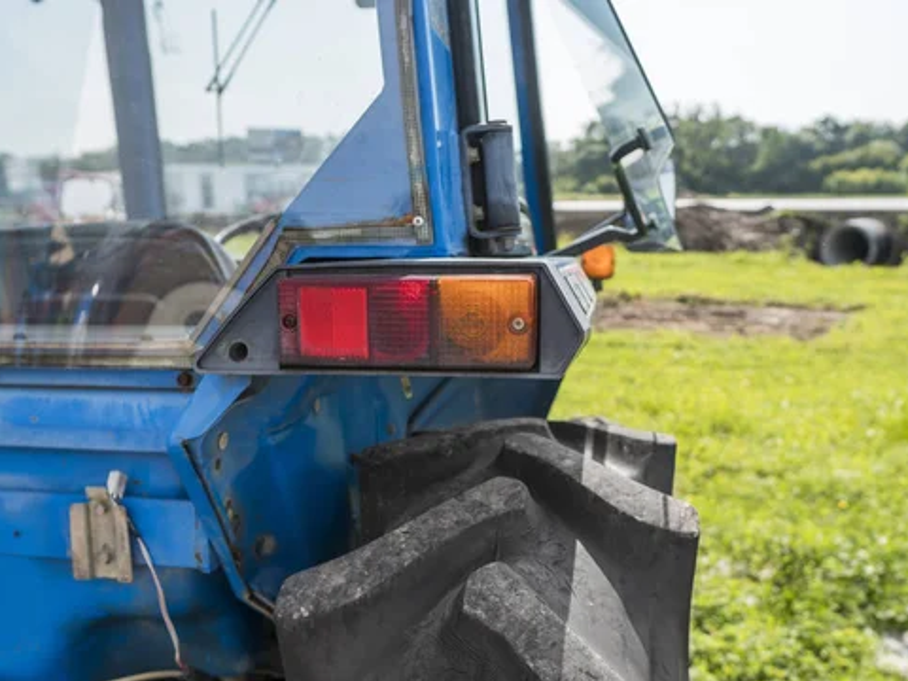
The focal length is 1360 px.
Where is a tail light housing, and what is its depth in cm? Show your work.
Location: (407, 320)
Endpoints: (199, 343), (593, 305)
Size in pixels = sqrt((593 - 199)^2 + (343 - 305)^2) = 396 px
Real size: about 35.0 cm
Distance = focal length * real size / size in pixels = 1360 * 35.0 / 396 = 120.2 cm
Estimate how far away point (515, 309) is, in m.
1.183
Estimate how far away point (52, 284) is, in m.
1.500
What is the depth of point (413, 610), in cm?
123.7
